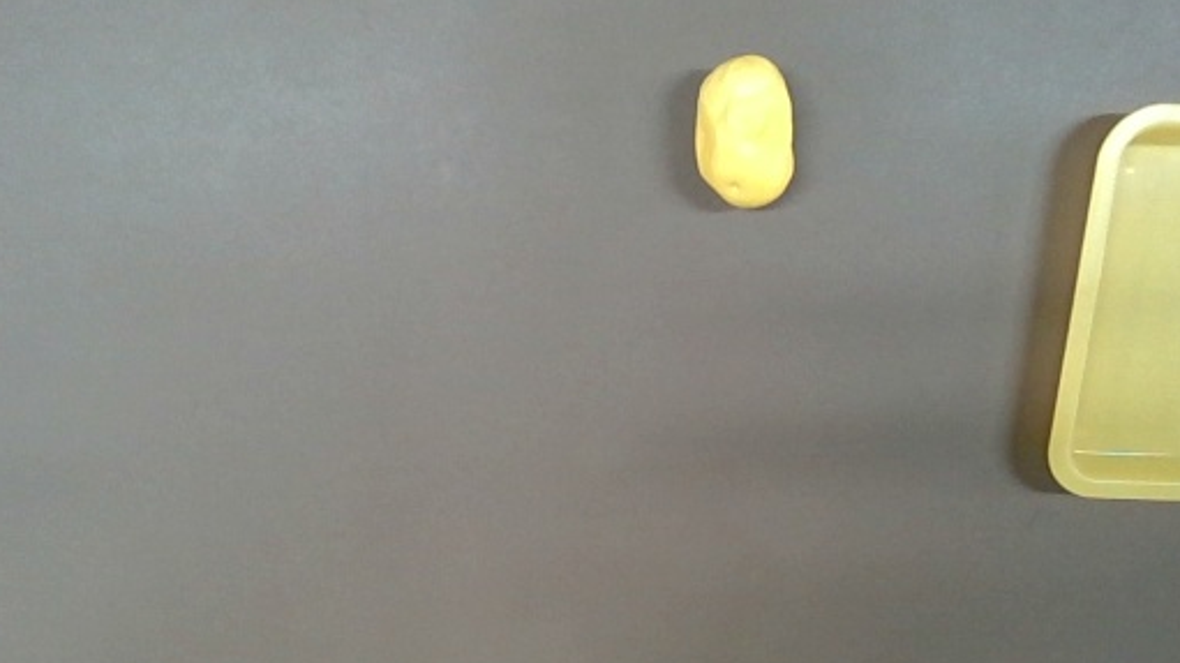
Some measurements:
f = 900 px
How much is the width of the yellow potato at (744, 109), in inches?
Answer:
2.3
What does the yellow potato at (744, 109) measure lengthwise, in inches?
Answer:
3.5
Please tell me the depth of the yellow potato at (744, 109) as seen from the camera. Measure in inches.
Answer:
21.3
